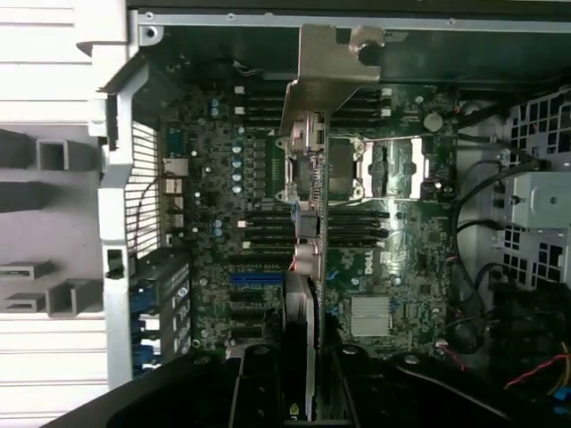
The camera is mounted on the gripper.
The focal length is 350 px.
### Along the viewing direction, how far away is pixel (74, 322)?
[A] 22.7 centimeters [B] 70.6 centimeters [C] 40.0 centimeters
[C] 40.0 centimeters

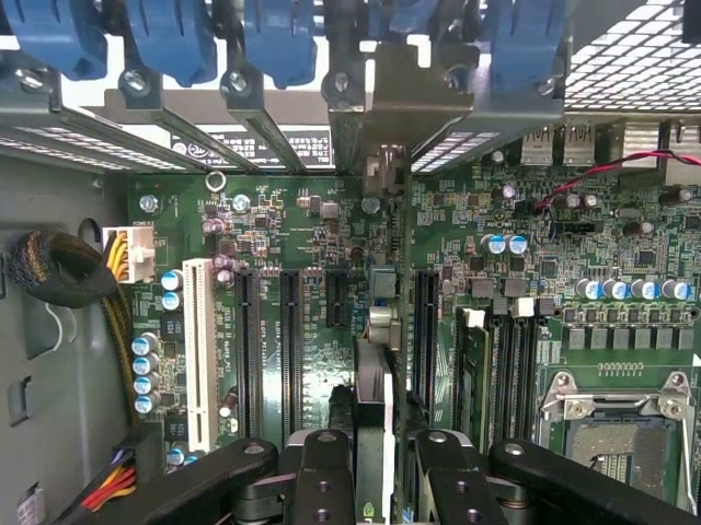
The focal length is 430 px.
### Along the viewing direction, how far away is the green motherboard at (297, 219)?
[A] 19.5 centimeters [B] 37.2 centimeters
[A] 19.5 centimeters

